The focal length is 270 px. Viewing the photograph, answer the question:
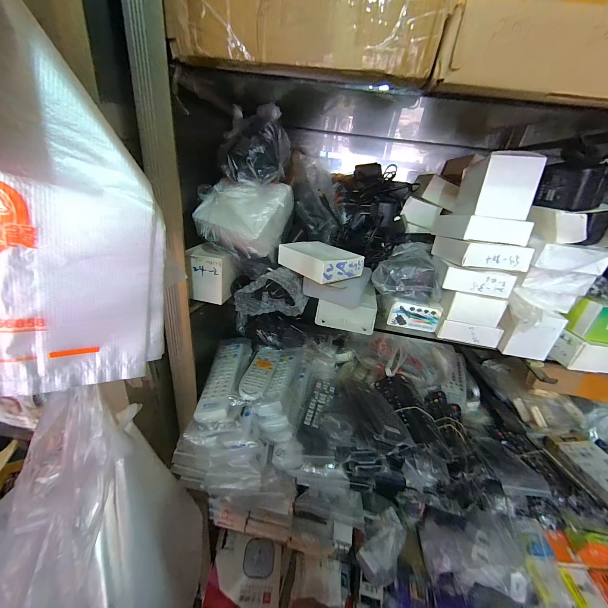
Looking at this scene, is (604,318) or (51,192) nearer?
(51,192)

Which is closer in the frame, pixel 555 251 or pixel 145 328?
pixel 145 328

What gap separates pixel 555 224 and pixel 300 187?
325 millimetres

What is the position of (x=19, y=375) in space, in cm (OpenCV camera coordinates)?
(-15.5, 3.9, 14.6)

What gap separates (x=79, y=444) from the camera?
19.8 centimetres

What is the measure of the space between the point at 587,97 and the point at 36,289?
419 mm

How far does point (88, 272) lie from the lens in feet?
0.500

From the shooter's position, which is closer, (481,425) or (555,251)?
(555,251)

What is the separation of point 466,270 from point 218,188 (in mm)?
348

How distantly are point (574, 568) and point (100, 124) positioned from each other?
3.425 feet

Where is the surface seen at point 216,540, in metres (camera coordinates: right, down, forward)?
(-0.224, 0.608, 0.685)

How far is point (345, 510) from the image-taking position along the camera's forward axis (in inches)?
19.58

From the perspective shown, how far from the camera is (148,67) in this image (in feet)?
0.826

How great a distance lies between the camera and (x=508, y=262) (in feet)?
1.062

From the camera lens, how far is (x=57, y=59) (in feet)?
0.426

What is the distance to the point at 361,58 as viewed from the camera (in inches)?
9.43

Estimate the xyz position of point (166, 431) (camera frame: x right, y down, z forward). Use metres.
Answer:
(-0.231, 0.215, 0.448)

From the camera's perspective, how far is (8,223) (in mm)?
128

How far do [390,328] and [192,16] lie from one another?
40.0 centimetres

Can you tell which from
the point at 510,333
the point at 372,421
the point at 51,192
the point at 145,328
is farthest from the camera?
the point at 372,421

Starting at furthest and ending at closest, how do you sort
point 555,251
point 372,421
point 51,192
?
point 372,421 > point 555,251 > point 51,192

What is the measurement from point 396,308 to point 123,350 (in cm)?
32.8

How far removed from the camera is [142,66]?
0.251 meters
